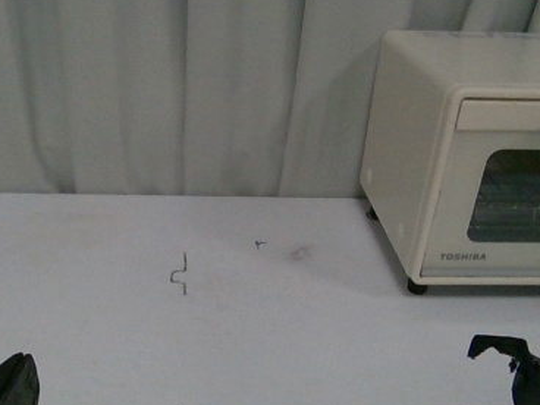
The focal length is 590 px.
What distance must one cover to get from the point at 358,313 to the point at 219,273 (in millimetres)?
135

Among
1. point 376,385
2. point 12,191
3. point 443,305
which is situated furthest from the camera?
point 12,191

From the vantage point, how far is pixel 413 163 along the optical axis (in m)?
0.526

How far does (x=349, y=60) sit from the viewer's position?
61.6cm

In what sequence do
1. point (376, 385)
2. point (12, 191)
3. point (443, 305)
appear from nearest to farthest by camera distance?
point (376, 385), point (443, 305), point (12, 191)

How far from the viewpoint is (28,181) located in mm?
650

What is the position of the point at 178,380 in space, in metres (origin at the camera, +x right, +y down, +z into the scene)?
(-0.069, 0.135, 0.432)

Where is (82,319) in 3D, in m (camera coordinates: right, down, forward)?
(-0.160, 0.100, 0.485)

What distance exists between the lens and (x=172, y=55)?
1.961 feet

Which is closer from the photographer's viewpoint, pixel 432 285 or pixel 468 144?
pixel 468 144

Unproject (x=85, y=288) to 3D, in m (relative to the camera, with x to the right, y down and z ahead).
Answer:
(-0.170, 0.079, 0.524)

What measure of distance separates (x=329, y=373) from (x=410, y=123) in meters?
0.230

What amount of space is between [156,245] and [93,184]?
127mm

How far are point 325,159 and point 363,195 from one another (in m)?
0.074

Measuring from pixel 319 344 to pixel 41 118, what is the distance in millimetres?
381

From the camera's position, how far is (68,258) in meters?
0.564

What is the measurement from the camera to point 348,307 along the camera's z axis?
0.525 m

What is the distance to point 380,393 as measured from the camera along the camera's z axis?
43.6 cm

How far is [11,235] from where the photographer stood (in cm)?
59.4

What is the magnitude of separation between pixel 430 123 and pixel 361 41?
15.8cm

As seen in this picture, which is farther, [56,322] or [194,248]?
[194,248]

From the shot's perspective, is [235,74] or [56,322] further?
[235,74]

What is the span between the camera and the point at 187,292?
0.529m
